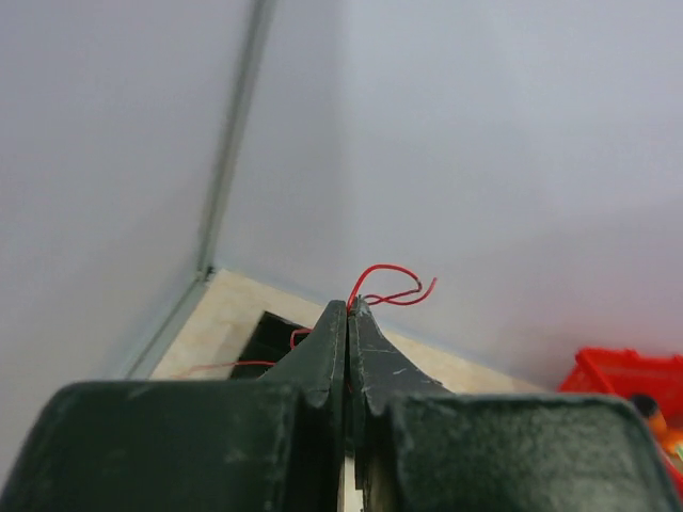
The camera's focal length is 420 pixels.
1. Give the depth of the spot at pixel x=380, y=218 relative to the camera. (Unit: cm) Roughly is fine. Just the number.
84
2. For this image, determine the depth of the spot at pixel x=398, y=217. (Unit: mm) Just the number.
835
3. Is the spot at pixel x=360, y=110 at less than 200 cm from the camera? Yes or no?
yes
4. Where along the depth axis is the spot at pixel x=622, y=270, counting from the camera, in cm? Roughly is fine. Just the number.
84
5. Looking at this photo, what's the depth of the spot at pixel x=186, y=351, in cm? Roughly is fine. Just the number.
74
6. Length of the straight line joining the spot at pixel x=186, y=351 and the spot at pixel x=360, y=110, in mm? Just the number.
526
